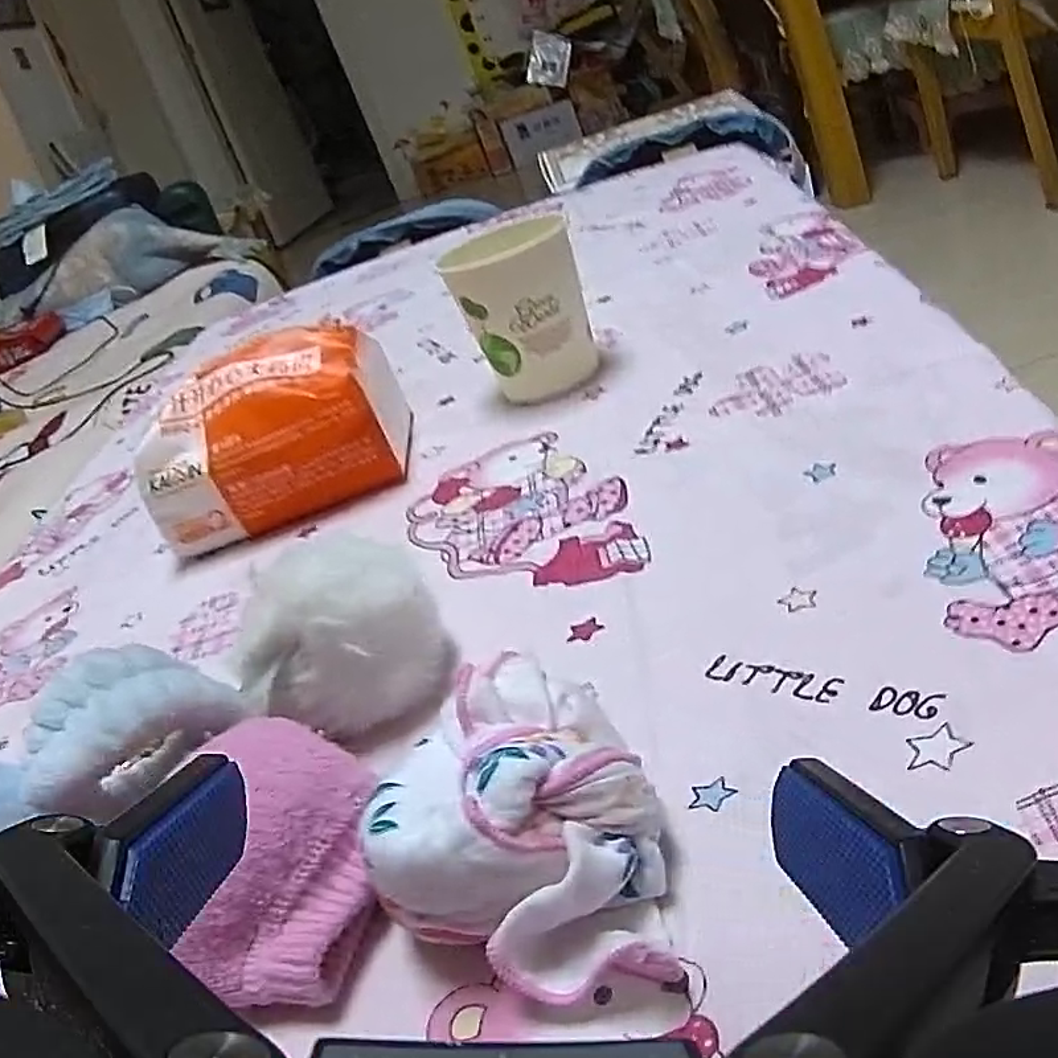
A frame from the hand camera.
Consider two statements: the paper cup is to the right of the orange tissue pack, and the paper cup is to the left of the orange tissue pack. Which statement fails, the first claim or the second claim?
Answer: the second claim
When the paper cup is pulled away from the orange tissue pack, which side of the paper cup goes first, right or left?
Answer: right
